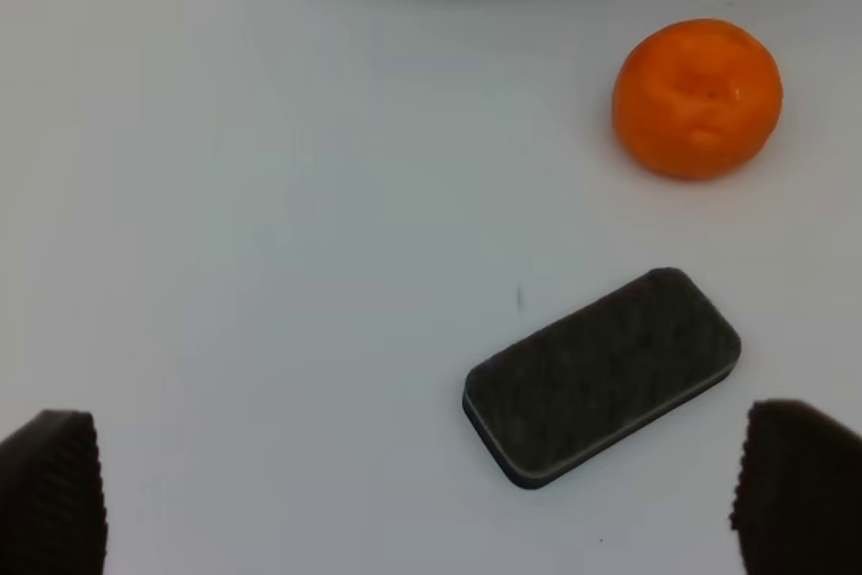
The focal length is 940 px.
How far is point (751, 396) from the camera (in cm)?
39.1
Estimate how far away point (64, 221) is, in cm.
43.9
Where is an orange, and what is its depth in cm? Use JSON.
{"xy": [698, 94], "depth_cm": 42.2}
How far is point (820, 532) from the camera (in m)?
0.095
